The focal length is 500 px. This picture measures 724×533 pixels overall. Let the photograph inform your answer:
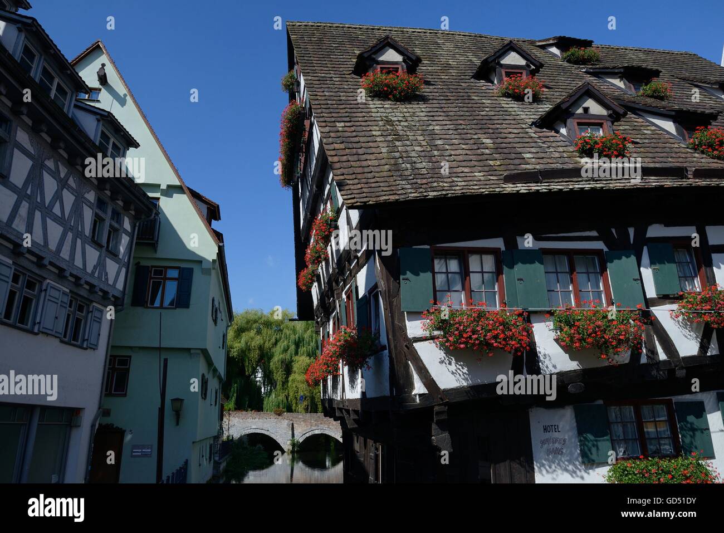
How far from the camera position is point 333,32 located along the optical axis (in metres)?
14.0

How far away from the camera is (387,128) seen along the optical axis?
9727mm

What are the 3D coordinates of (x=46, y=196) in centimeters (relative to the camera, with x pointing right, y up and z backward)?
(-639, 141, -1013)

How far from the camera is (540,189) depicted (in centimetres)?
805

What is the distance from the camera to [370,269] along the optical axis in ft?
28.3

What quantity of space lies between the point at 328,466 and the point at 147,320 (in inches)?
824

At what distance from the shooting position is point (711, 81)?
1436 centimetres

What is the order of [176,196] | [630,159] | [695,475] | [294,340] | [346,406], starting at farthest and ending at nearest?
[294,340]
[176,196]
[346,406]
[630,159]
[695,475]

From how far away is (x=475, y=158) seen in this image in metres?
9.04

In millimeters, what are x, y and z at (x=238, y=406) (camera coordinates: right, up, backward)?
(-7583, -8593, -30750)

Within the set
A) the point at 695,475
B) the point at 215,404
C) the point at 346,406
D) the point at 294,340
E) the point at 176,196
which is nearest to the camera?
the point at 695,475

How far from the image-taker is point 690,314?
8.30 m

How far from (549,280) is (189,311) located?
405 inches

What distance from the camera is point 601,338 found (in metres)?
7.58

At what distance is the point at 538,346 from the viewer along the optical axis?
7.84 metres

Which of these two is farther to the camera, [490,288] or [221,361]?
[221,361]

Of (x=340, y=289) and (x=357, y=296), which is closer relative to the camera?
(x=357, y=296)

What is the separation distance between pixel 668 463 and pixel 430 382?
402cm

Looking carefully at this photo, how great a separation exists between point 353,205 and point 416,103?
4189 millimetres

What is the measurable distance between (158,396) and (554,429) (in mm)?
10310

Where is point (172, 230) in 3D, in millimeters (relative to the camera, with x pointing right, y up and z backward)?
(-5741, 1082, -15188)

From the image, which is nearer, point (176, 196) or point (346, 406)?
point (346, 406)

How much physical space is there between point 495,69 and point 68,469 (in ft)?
43.4
